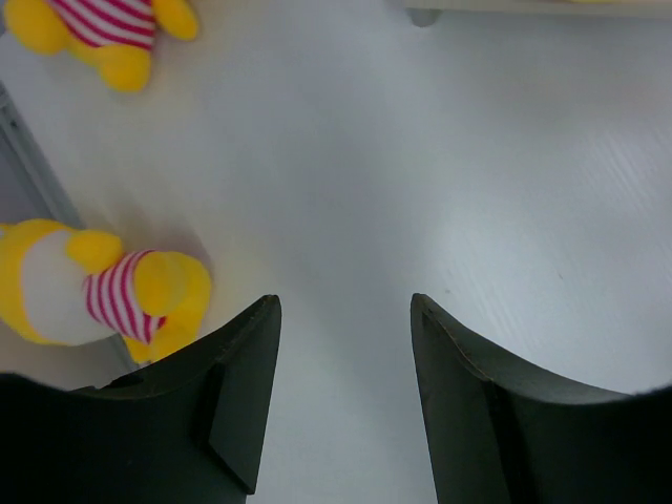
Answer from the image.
Looking at this photo, what's the depth of pixel <163, 225>? Roughly is fine. Don't use digits.
=> three hundred seventy-three millimetres
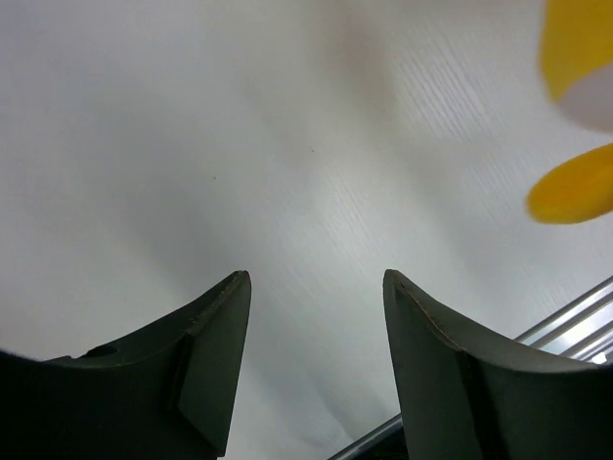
Looking at this photo, what's the depth of pixel <257, 27>? Roughly is fine. Don't use digits.
=> two hundred ninety-nine millimetres
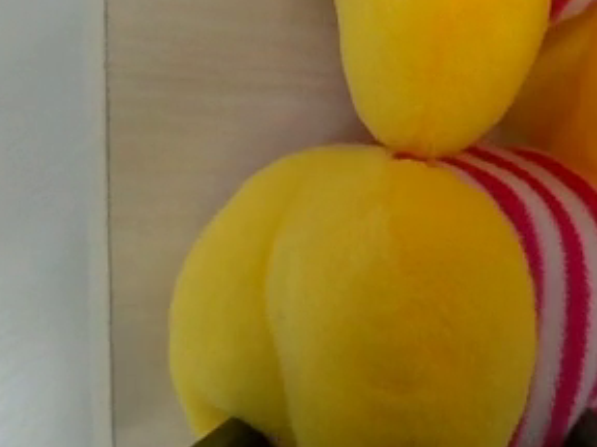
Looking at this photo, what's the depth of pixel <258, 71>? Roughly is fine. Don't use digits.
=> one hundred fifty-seven millimetres
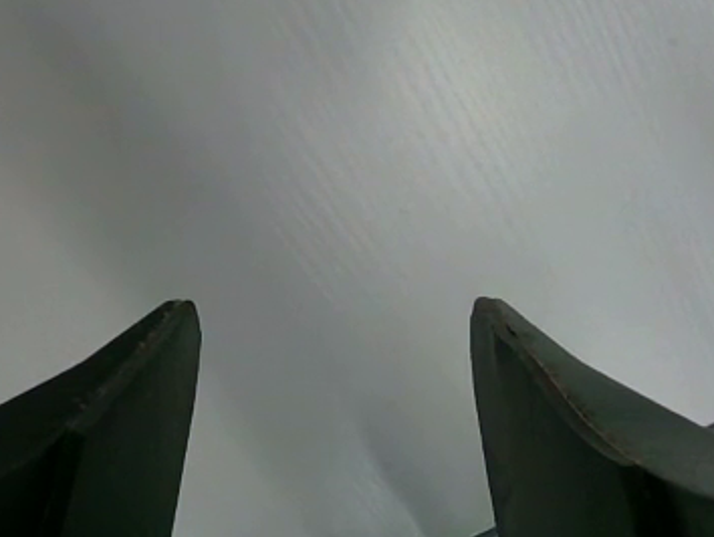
Looking at this photo, what's the depth of pixel <226, 1>? Roughly is fine. Don't use digits.
=> two hundred fifty-nine millimetres
